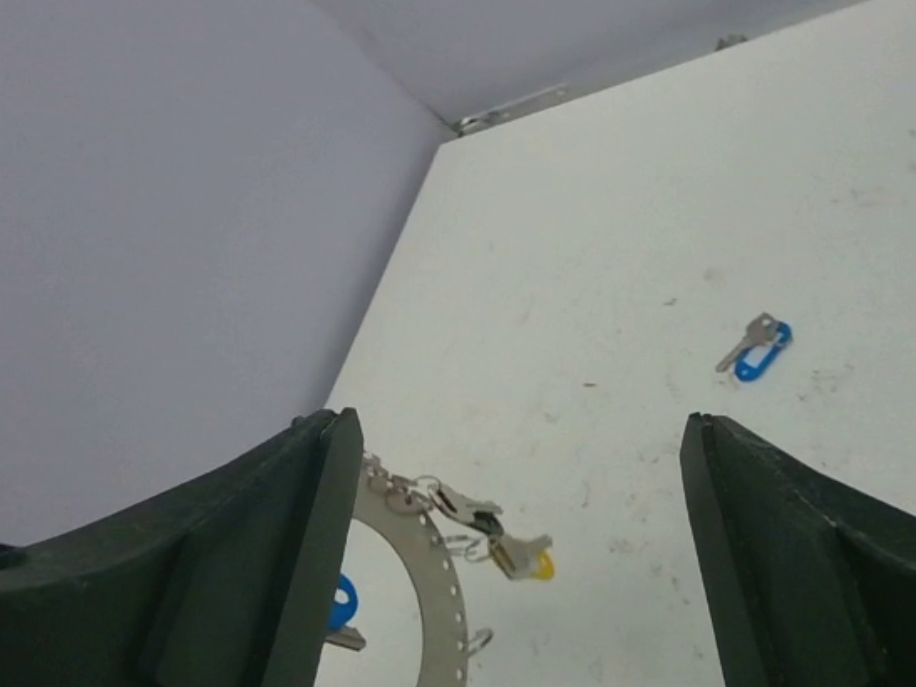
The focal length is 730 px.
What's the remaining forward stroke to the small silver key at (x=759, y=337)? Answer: 23.8 cm
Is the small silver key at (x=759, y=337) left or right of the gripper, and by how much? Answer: 15.8 cm to the right
